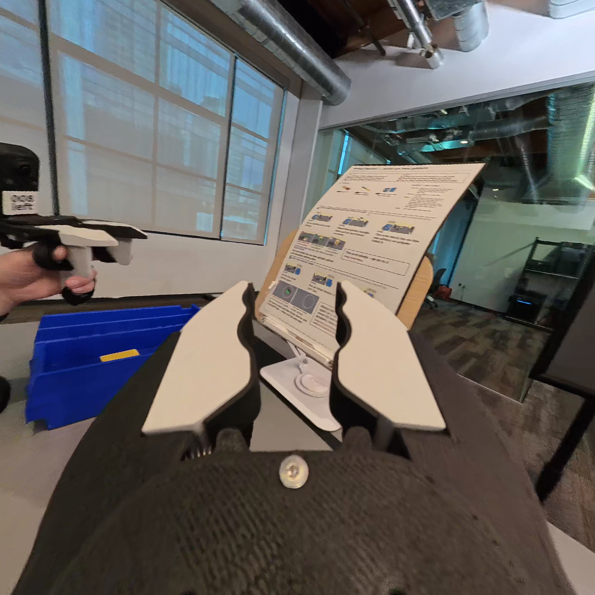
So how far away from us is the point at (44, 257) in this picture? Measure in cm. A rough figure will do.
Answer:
approx. 29 centimeters
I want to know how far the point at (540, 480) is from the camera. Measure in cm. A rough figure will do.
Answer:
approx. 65 centimeters
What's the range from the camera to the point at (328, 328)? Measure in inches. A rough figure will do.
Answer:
approx. 17 inches
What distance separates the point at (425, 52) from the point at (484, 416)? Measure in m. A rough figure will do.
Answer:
approx. 3.19 meters
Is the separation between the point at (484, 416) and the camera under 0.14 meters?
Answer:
yes
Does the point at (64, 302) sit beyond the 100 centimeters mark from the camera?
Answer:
yes
